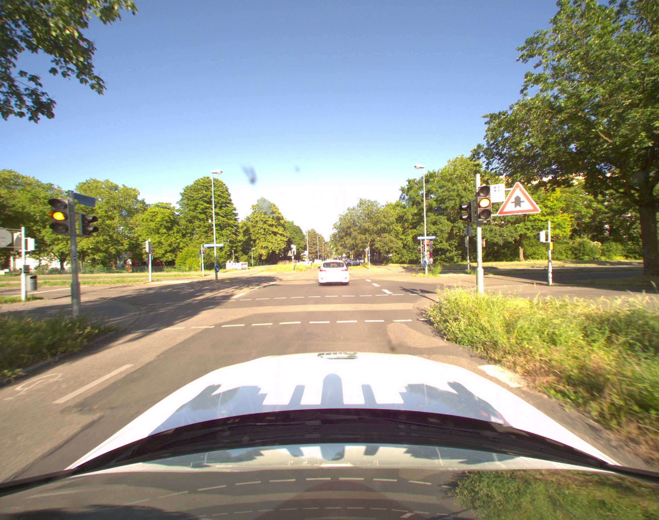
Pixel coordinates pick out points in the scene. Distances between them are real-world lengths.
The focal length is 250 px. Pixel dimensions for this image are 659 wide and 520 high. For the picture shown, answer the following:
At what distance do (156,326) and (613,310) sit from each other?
9.15 m

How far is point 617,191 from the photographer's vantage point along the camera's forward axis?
12530 mm

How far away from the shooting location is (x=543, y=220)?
39.6 m

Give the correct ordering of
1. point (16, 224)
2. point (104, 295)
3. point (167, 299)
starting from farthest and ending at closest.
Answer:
1. point (16, 224)
2. point (104, 295)
3. point (167, 299)

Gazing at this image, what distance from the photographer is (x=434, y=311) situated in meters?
5.57

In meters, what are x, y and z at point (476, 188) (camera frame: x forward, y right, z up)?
(6.07, 3.49, 1.70)

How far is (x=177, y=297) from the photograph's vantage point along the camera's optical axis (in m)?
11.3

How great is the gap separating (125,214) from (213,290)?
61.5 m

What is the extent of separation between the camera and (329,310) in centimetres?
743

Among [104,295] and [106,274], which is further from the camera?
[106,274]

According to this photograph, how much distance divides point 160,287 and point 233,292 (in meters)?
7.27

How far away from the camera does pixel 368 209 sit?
42545 mm

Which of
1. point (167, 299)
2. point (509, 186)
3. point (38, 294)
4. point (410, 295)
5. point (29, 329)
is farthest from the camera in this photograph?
point (38, 294)

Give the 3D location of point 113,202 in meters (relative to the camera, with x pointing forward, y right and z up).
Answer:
(49.07, -43.92, 10.91)

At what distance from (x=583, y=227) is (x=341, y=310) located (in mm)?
72629

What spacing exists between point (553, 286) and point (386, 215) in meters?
28.2

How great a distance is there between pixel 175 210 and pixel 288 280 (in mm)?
37027

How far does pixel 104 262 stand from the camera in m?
35.3

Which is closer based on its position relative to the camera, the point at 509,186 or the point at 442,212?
the point at 509,186

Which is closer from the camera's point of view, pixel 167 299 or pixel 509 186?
pixel 509 186

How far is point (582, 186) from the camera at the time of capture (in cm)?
1524

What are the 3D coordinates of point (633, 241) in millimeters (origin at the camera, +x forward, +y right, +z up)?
(42215, 51202, 2925)

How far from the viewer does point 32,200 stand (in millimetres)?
32127
